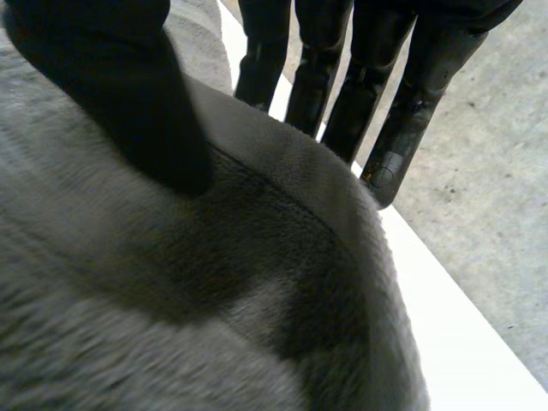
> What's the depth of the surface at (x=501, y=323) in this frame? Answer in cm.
45.1
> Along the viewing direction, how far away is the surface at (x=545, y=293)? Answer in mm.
424
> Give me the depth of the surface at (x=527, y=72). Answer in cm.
41.5
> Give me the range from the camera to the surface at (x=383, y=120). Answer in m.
0.509
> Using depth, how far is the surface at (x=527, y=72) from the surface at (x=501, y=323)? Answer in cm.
32.7
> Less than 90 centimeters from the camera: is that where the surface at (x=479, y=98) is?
Yes
